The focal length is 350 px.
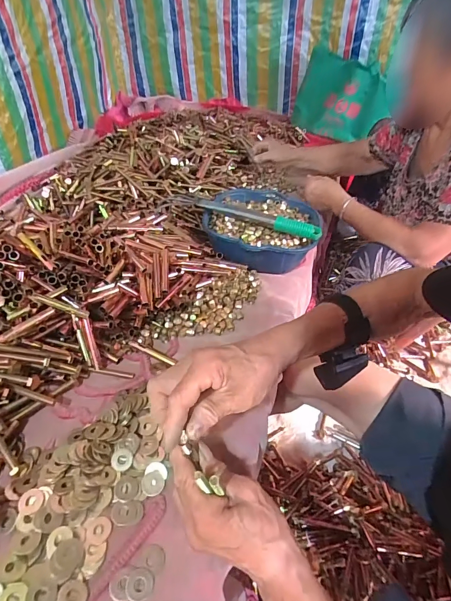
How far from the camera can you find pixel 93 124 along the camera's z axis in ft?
4.434

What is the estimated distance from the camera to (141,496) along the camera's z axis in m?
0.384

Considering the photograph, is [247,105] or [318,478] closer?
[318,478]

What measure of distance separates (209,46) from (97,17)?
0.415 metres

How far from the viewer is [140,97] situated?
1.439 meters

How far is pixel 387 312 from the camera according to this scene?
416 mm

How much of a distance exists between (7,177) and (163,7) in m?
0.799

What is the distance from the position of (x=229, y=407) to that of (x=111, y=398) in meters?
0.215

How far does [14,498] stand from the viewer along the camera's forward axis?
38.0cm

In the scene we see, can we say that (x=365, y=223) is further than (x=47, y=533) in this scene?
Yes

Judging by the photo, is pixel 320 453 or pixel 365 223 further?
pixel 320 453

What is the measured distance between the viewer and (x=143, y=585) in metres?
0.325

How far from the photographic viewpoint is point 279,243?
0.664 metres

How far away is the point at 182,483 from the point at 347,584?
458 millimetres

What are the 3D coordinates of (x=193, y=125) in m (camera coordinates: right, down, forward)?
(-0.094, -0.510, 1.025)

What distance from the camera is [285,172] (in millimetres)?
1075

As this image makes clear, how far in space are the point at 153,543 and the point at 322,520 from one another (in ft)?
1.354

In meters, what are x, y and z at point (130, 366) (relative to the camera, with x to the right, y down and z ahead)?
(-0.141, 0.098, 0.520)

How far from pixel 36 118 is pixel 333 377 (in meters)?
1.215

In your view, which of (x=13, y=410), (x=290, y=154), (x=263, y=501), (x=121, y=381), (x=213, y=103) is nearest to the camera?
(x=263, y=501)

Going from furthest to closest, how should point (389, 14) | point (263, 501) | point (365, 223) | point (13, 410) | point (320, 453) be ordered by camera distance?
point (389, 14) > point (320, 453) > point (365, 223) > point (13, 410) > point (263, 501)

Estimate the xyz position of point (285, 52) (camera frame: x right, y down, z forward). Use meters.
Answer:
(0.230, -0.945, 1.339)

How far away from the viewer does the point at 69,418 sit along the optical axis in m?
0.458
